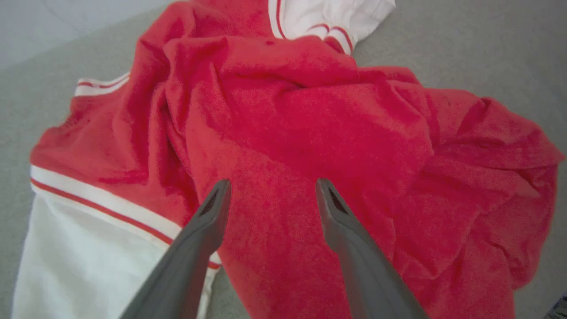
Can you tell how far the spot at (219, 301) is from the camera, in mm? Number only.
142
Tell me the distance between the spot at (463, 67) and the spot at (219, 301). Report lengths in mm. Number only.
312
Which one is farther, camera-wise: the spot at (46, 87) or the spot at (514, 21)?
spot at (514, 21)
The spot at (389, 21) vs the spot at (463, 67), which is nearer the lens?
spot at (463, 67)
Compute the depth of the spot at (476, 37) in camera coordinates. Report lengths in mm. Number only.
251
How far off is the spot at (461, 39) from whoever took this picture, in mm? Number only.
248
